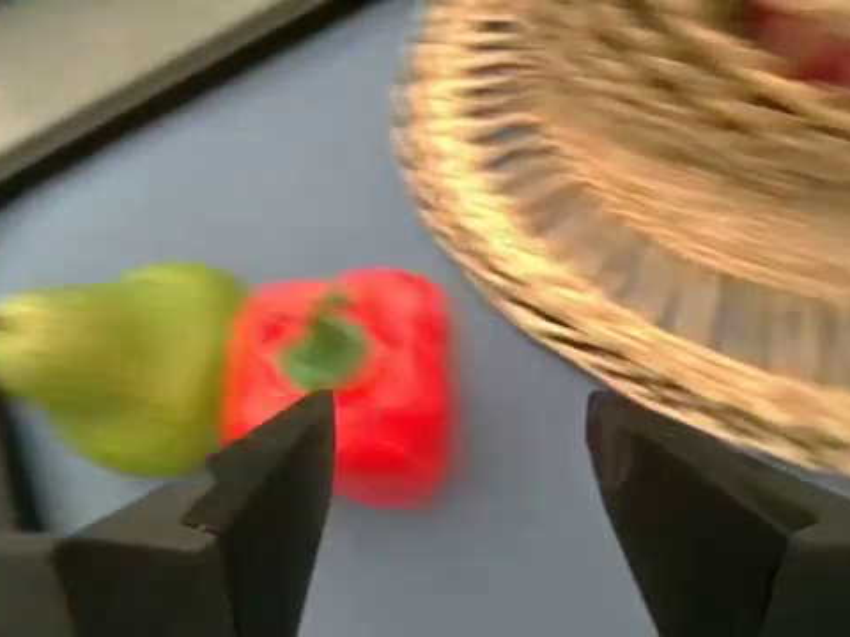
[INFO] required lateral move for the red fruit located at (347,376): Left
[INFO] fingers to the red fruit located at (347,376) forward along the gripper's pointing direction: 1.6 inches
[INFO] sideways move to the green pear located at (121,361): 4.0 inches left
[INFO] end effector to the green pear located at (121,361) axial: 2.7 inches
